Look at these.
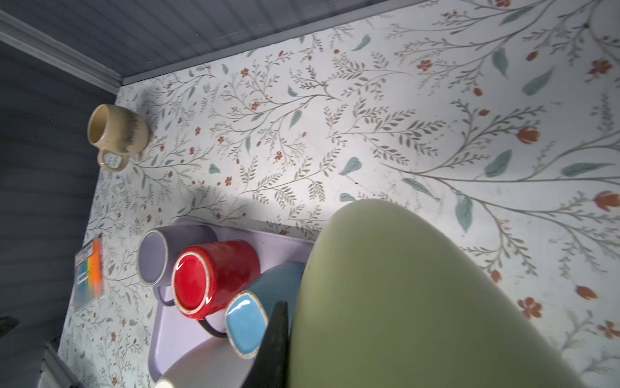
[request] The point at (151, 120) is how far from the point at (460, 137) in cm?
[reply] approx. 62.1 cm
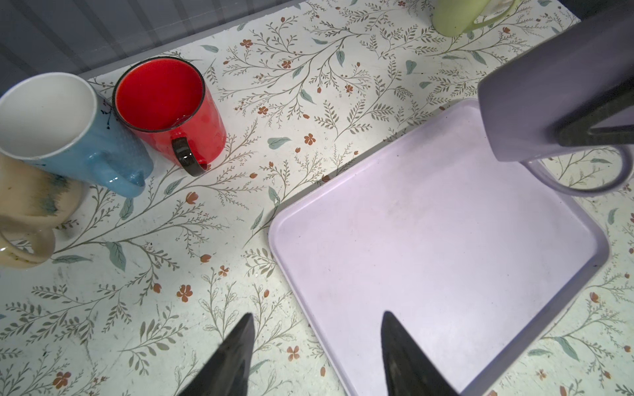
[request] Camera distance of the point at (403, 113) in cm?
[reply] approx. 34.4 cm
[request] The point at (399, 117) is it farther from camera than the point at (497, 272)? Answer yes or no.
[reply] yes
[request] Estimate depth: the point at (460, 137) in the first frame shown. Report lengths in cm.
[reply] approx. 23.5 cm
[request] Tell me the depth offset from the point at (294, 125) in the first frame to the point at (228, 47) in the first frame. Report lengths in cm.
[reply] approx. 13.1 cm
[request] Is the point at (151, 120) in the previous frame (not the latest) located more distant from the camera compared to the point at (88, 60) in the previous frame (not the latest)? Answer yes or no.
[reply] no
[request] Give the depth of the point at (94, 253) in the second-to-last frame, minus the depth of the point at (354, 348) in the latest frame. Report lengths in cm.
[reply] 29.6 cm
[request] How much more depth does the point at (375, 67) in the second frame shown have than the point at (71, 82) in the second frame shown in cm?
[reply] approx. 16.1 cm
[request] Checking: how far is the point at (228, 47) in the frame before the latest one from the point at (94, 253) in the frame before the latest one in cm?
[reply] approx. 56.7 cm
